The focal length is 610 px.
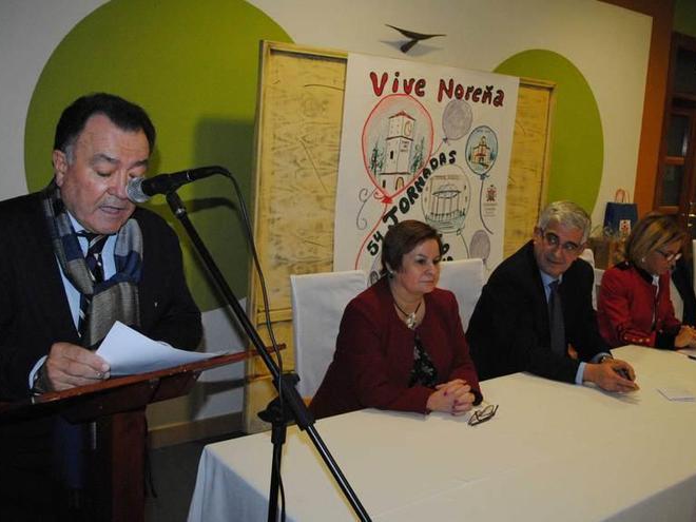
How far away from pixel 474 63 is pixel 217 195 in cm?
194

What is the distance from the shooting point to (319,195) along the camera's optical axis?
10.00 ft

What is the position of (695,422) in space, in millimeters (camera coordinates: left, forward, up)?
(-989, 1732, -459)

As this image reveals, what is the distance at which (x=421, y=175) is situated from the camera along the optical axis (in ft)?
11.3

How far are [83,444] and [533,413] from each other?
1.18 m

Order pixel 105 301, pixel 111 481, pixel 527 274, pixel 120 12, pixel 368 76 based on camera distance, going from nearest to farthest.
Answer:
pixel 111 481 < pixel 105 301 < pixel 527 274 < pixel 120 12 < pixel 368 76

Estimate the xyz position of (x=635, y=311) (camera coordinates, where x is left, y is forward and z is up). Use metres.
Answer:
(-1.23, 2.60, -0.22)

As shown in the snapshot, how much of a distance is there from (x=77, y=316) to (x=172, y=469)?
169 cm

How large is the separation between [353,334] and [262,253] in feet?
3.64

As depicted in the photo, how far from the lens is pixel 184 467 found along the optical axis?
287 cm

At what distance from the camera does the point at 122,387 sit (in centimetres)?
103

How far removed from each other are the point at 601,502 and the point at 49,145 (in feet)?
7.89

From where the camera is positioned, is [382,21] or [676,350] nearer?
[676,350]

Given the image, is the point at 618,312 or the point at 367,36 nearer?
the point at 618,312

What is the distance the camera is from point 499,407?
1.79 m

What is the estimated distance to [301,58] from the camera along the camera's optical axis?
2.86 meters

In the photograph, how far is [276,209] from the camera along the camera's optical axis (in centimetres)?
290

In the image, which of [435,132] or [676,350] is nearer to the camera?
[676,350]

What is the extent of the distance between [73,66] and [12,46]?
0.75 feet

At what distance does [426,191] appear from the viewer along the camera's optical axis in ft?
11.4

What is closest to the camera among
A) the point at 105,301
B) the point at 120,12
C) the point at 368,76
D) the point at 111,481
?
the point at 111,481

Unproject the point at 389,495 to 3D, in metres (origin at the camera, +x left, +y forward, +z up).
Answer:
(-0.09, 1.29, -0.49)

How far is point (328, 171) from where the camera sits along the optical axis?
3.07 meters
